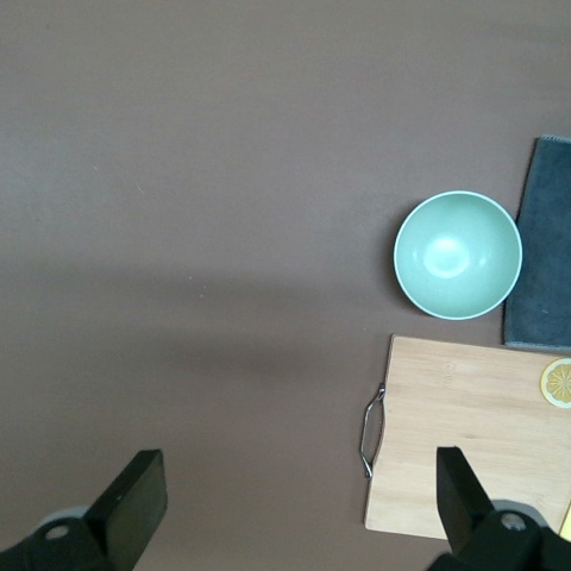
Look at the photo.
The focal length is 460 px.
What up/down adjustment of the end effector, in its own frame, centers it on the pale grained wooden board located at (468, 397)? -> Down 110 millimetres.
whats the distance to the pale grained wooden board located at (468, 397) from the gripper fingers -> Approx. 409 millimetres.
